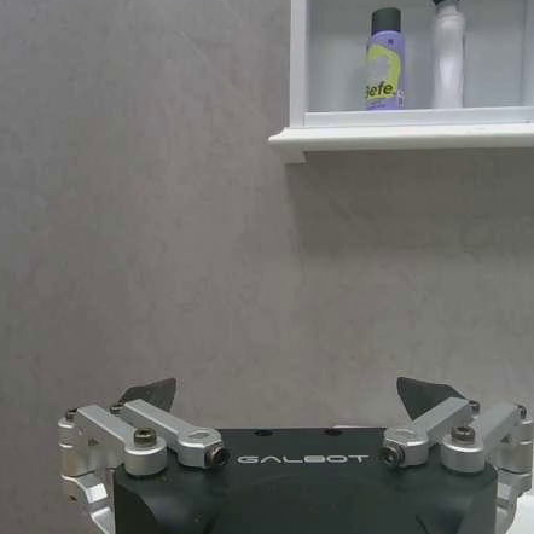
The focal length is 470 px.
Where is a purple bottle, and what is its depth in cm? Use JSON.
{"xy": [386, 53], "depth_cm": 54.0}
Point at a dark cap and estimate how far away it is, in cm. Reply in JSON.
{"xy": [386, 18], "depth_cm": 54.1}
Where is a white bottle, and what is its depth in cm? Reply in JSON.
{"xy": [450, 21], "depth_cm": 54.7}
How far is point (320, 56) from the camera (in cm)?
62.8
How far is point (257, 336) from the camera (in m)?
0.677
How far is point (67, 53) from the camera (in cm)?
69.4
